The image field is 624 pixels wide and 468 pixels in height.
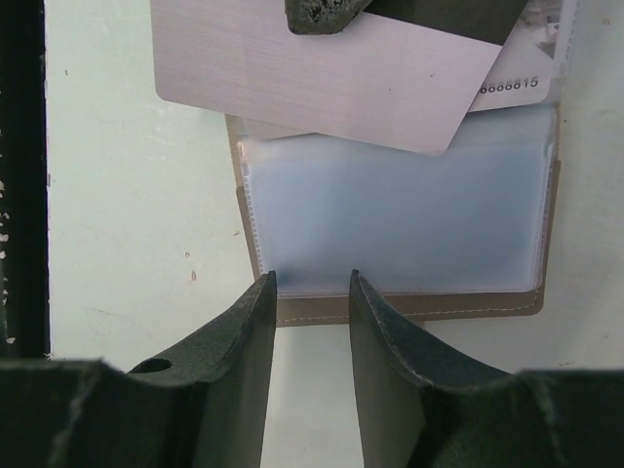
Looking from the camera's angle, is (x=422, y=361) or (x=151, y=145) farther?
(x=151, y=145)

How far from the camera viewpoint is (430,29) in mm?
105

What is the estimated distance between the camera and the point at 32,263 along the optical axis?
16.1 centimetres

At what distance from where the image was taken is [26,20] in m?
0.13

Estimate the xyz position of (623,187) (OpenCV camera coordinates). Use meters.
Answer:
(0.106, -0.016, 0.140)

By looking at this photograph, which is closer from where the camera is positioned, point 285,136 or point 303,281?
point 285,136

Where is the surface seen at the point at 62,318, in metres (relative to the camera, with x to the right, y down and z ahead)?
(-0.101, 0.034, 0.170)

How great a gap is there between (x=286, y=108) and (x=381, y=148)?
31 mm

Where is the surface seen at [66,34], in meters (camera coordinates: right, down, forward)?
(-0.075, -0.061, 0.128)

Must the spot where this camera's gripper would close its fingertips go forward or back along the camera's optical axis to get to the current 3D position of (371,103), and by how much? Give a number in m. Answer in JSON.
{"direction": "back", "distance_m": 0.033}

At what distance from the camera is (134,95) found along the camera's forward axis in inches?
5.30

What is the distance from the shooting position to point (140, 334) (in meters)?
0.17

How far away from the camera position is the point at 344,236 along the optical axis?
14.2 centimetres

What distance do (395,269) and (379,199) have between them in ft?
0.09

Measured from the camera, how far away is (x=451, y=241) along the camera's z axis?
13.5cm

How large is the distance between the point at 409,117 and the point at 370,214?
0.108ft

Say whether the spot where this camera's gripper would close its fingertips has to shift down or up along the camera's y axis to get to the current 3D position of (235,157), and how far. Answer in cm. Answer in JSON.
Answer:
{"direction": "up", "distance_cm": 4.3}

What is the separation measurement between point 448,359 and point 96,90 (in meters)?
0.13

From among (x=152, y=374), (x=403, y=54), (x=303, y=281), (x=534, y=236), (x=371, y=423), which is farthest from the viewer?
(x=303, y=281)

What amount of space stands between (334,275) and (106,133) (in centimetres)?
9.1

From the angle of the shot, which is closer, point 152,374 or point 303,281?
point 152,374

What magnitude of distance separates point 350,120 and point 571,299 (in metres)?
0.11

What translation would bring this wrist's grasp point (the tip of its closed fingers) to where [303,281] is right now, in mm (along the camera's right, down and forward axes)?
(-3, 0, 3)

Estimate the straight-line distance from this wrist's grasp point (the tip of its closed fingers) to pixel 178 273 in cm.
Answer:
5.1

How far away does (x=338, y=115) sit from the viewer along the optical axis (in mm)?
119

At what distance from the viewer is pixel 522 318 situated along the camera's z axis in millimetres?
162

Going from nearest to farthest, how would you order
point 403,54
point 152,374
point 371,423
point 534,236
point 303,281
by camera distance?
point 152,374
point 371,423
point 403,54
point 534,236
point 303,281
